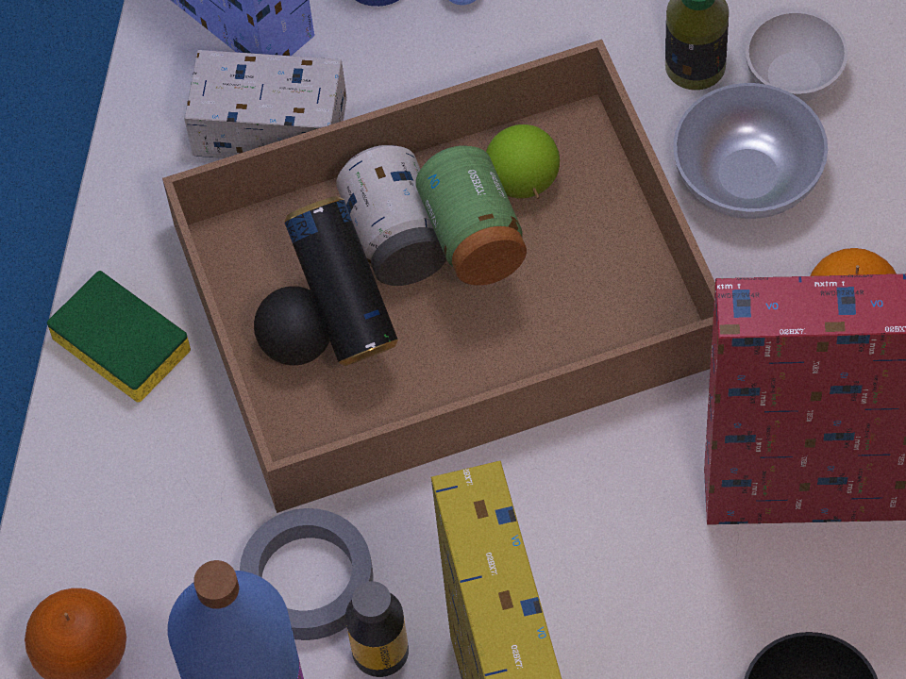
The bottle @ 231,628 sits 2.0 metres from the camera.
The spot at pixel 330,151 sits 2.5 metres from the camera.
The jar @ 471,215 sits 2.4 metres from the camera.
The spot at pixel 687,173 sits 2.5 metres from the camera.
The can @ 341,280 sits 2.4 metres from the camera.
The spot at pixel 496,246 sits 2.4 metres from the camera.
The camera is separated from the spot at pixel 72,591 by 2.3 metres.
